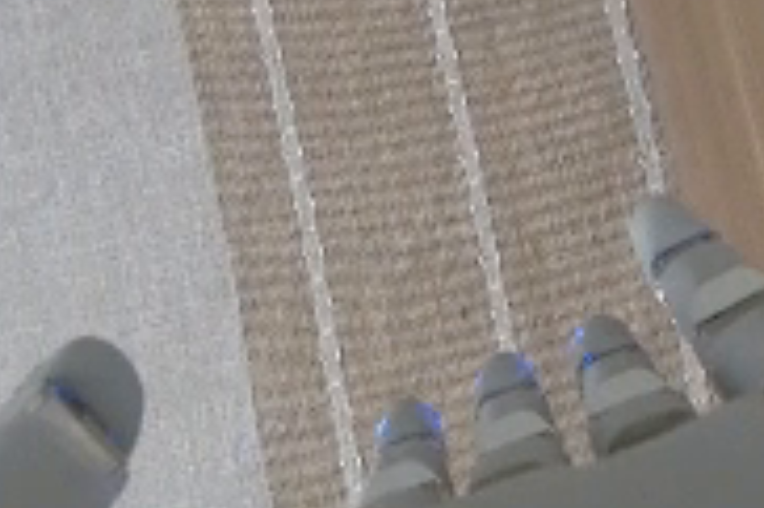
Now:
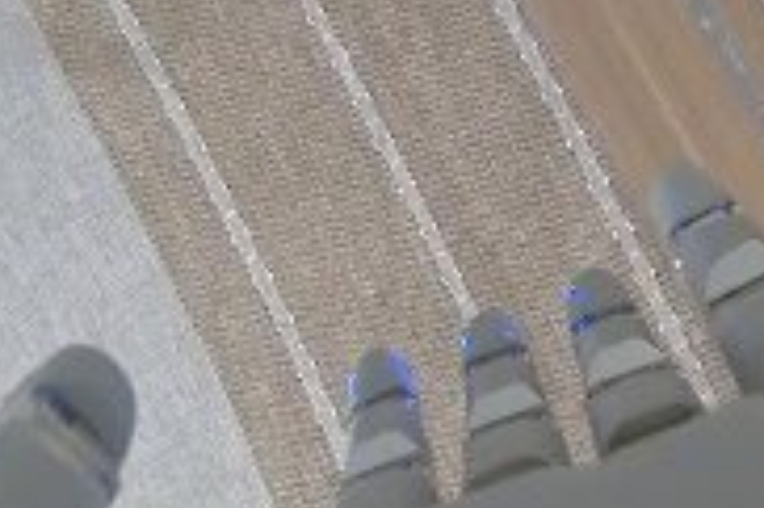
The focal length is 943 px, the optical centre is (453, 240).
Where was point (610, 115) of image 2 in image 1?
[696, 149]
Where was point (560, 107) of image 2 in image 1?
[644, 124]
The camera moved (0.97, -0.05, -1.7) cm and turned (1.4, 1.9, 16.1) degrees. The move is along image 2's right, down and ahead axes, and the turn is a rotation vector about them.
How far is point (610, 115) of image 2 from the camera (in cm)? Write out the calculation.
Same point in image 1: (696, 149)
Lens distortion: small, but non-square pixels can throw off triangulation
Depth ≈ 50.6 cm
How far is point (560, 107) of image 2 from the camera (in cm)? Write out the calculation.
Same point in image 1: (644, 124)
Lens distortion: small, but non-square pixels can throw off triangulation
Depth ≈ 59.6 cm
